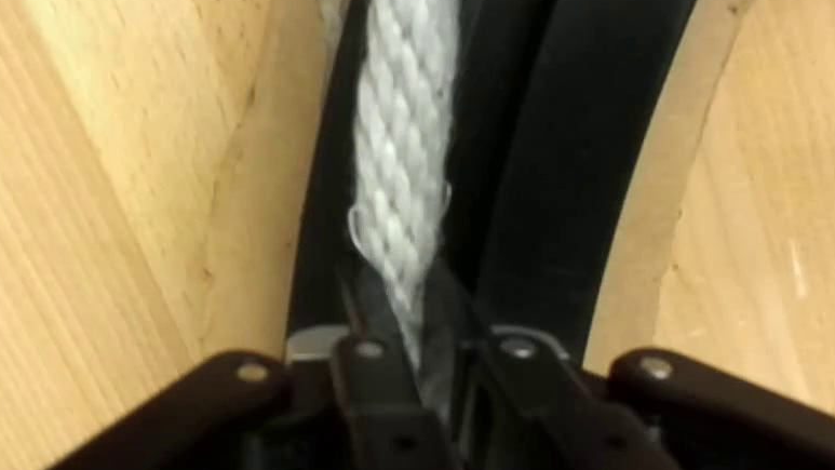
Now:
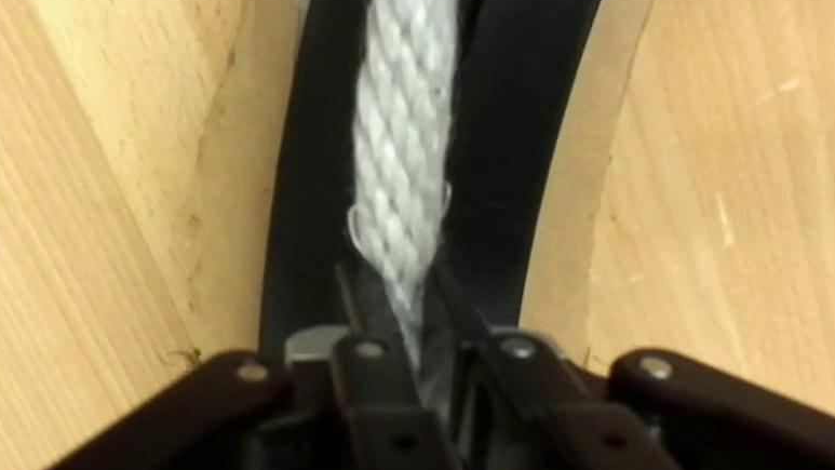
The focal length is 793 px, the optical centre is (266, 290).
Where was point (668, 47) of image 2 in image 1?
[741, 79]
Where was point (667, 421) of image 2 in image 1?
on the gripper
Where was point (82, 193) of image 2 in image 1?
[88, 232]
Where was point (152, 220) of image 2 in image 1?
[165, 262]
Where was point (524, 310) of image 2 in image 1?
hidden
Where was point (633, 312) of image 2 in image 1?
hidden
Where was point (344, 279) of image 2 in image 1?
on the gripper
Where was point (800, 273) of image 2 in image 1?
out of view
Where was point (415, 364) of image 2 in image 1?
on the gripper
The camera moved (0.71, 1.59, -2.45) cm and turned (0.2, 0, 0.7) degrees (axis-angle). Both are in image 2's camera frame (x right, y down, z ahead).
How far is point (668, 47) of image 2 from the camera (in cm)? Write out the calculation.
In image 1: (741, 79)
Lens distortion: small
Without the rotation = (741, 79) rotated by (-0.2, 0, -0.7) degrees = (738, 76)
Disparity in x = 738 − 668 = 70 px
Pixels from centre = 738 − 266 = 472 px
Depth = (focal length × move right − pixels from centre × move ahead) / disparity = (793 × 0.71 − 472 × (-2.45)) / 70 = (563.03 − (-1156.4)) / 70 = 1719.43 / 70 = 24.6 cm
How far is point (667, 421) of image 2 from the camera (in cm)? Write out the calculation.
In image 1: it moves with the camera, so can't triangulate
Estimated depth ≈ 11.4 cm
